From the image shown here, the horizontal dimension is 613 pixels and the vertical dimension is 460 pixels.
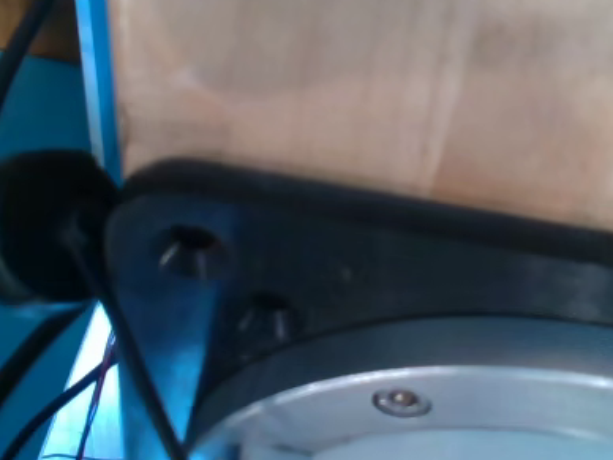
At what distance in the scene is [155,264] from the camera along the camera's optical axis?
0.478 feet

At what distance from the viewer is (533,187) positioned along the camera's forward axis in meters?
0.13

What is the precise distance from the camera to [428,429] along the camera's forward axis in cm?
14.2

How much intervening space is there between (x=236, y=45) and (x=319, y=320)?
0.05 metres

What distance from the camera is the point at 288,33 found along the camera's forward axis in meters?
0.12

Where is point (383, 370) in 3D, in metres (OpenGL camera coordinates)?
(0.011, -0.020, -0.137)

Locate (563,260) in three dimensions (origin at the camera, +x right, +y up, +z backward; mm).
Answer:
(35, -4, -131)

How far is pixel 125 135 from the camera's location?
133mm

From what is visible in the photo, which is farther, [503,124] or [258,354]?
[258,354]

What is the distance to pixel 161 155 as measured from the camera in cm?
13.4

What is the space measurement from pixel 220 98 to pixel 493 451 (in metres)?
0.06

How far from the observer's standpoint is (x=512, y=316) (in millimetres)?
133

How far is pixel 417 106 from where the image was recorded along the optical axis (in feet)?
0.40

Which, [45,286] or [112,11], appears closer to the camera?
[112,11]

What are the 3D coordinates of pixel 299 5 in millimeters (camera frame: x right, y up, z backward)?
(-1, 26, -112)

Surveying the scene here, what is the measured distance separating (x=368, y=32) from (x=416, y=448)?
0.06 meters

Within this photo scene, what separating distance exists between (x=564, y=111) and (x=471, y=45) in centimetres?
1.5

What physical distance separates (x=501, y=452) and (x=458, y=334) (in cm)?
1.8

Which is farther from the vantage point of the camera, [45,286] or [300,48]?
[45,286]

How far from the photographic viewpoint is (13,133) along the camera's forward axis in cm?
136.9

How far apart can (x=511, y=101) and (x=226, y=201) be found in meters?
0.04
